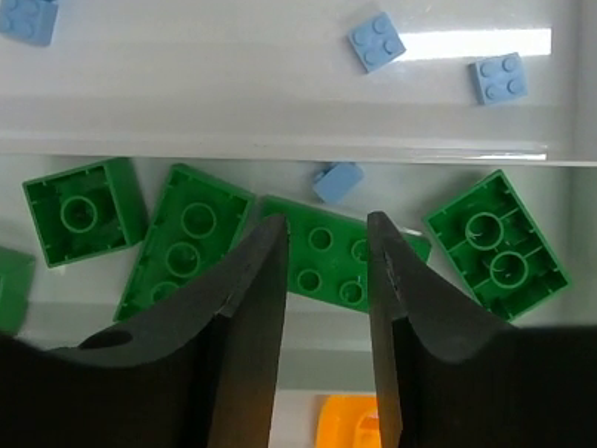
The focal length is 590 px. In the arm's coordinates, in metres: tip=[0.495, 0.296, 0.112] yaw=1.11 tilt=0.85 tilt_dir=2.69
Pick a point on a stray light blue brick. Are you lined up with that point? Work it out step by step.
Stray light blue brick: at (338, 181)
Where the gripper would land if lowered straight down: (335, 199)
Error right in the image ≈ 0.001 m
Error up in the image ≈ 0.006 m
Image right, in the arm's axes = (cos(yaw), sin(yaw)) = (cos(1.11), sin(1.11)) = (0.445, 0.896)
Image up, in the arm's axes = (-sin(yaw), cos(yaw)) = (-0.896, 0.445)
Move = error right * image right + error up * image up = 0.001 * (0.445, 0.896) + 0.006 * (-0.896, 0.445) = (-0.005, 0.004) m
Goal = tip + move = (0.495, 0.296) + (-0.005, 0.004) = (0.490, 0.300) m
Length of the move = sqrt((-0.005)^2 + 0.004^2) = 0.006 m
Lined up (within 0.02 m)? 0.006 < 0.02, so yes
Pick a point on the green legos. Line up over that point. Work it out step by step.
Green legos: at (86, 209)
Where the gripper would land if lowered straight down: (335, 199)
Error right in the image ≈ -0.089 m
Error up in the image ≈ -0.002 m
Image right, in the arm's axes = (cos(yaw), sin(yaw)) = (cos(1.11), sin(1.11)) = (0.445, 0.896)
Image up, in the arm's axes = (-sin(yaw), cos(yaw)) = (-0.896, 0.445)
Move = error right * image right + error up * image up = -0.089 * (0.445, 0.896) + (-0.002) * (-0.896, 0.445) = (-0.038, -0.081) m
Goal = tip + move = (0.495, 0.296) + (-0.038, -0.081) = (0.457, 0.215) m
Length of the move = sqrt((-0.038)^2 + (-0.081)^2) = 0.089 m
Lined up before the move (within 0.02 m)? 0.089 >= 0.02, so no
